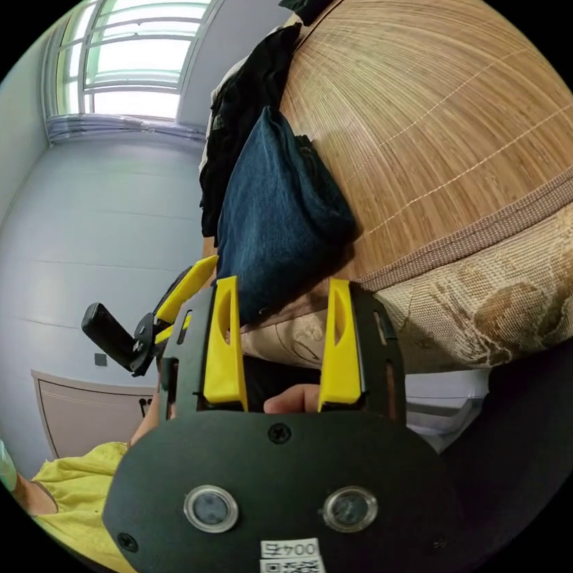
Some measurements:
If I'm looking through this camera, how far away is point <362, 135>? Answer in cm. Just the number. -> 20.1
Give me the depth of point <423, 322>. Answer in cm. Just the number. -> 14.5
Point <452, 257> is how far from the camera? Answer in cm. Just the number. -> 11.8
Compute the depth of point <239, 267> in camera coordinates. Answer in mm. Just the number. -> 364
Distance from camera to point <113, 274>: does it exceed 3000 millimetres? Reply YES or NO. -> NO
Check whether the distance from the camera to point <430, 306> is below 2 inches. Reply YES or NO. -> NO
